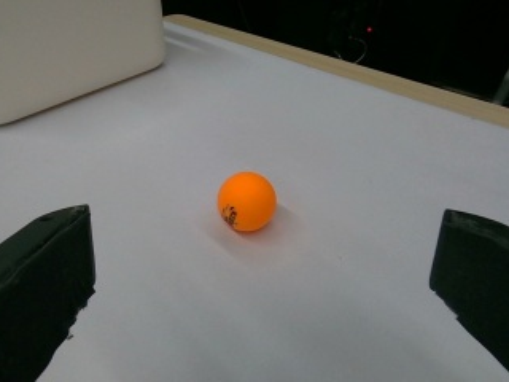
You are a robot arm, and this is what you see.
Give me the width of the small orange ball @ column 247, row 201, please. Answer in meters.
It's about 0.039 meters across.
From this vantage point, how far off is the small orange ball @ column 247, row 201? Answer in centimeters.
About 21.9 centimeters from the camera.
